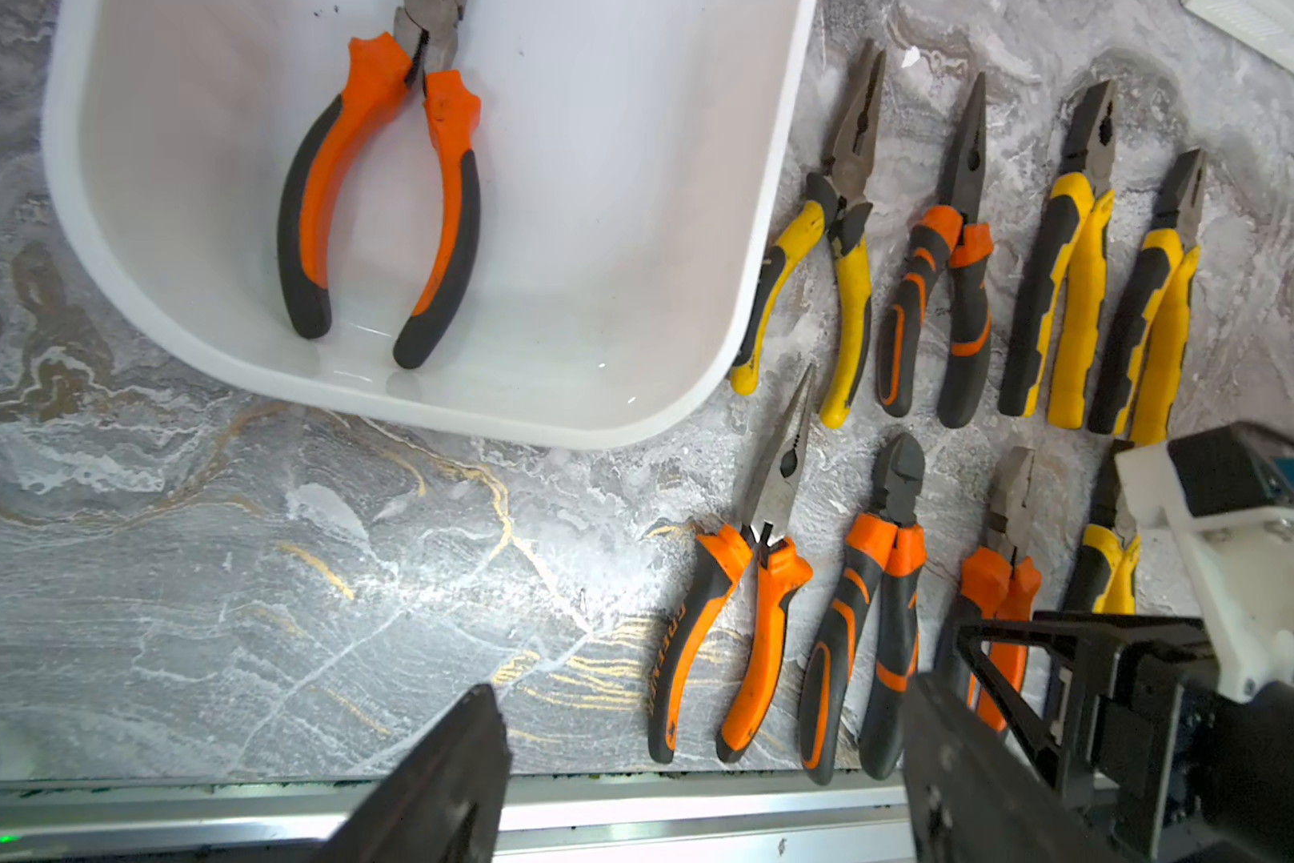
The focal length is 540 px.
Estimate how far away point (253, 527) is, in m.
0.179
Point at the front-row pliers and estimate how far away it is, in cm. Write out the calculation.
Location: (757, 540)
Edge pixels: (697, 551), (802, 585)
Size in pixels = sqrt((802 - 697)^2 + (585 - 551)^2) = 110 px
Real size: about 4.7 cm
Distance = focal length * real size / size in pixels = 540 * 4.7 / 110 = 23.1 cm
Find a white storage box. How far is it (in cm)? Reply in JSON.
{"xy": [634, 27], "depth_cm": 21.0}
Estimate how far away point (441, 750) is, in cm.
7.3
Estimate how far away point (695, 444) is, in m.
0.233
